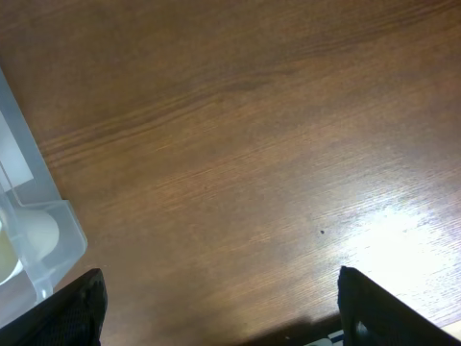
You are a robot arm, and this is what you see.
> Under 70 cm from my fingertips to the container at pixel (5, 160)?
Yes
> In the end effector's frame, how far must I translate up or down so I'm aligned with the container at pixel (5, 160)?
Down by 7.5 cm
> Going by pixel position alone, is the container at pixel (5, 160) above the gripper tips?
Yes
